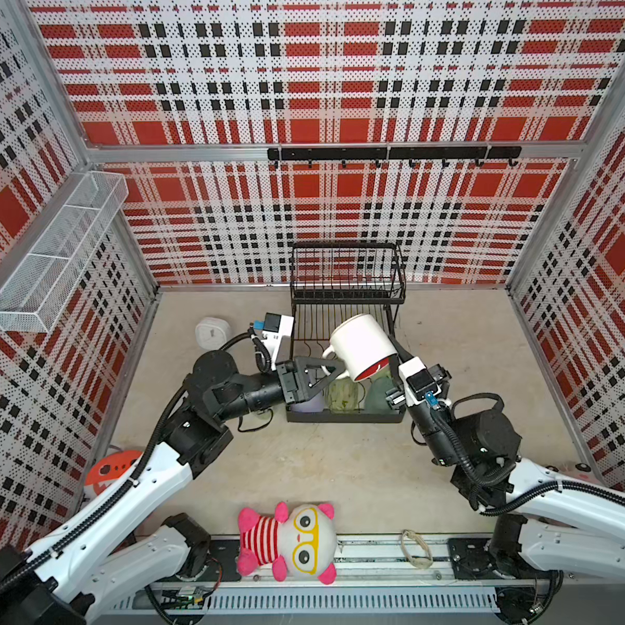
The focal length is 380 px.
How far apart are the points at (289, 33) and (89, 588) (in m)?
0.962
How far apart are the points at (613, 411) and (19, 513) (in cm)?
125.5
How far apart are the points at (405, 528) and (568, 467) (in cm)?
38.7
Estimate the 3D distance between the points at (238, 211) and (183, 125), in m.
0.253
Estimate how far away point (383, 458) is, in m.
0.884
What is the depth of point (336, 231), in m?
1.134
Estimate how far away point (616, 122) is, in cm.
84.4
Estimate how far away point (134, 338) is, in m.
1.161
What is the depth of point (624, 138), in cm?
82.5
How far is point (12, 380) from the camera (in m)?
0.711
